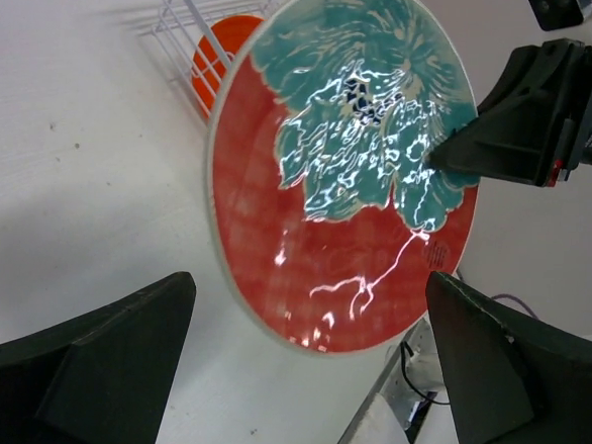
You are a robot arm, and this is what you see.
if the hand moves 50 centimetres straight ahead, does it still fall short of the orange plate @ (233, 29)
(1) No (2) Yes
1
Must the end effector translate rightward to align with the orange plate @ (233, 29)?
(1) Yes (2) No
2
